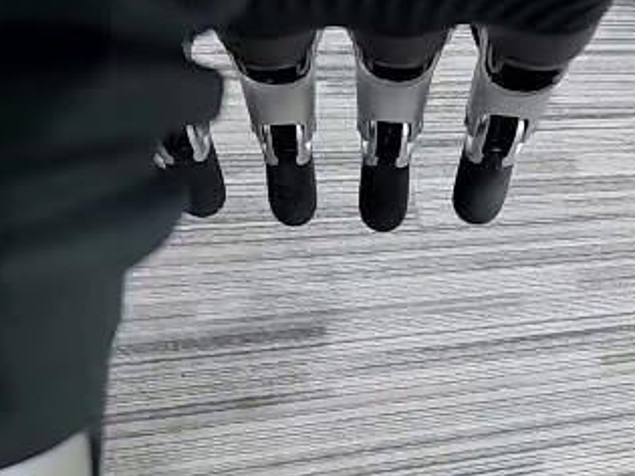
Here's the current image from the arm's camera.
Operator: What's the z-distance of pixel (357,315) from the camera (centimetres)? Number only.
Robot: 67.6
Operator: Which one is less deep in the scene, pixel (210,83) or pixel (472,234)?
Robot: pixel (210,83)
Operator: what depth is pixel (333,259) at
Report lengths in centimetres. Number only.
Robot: 70.1
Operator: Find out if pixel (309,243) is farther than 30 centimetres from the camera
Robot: yes
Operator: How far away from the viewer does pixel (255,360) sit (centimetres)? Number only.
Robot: 63.9
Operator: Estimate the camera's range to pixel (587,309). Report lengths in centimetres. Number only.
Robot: 72.1
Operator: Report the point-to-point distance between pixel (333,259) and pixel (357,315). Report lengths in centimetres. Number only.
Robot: 6.9
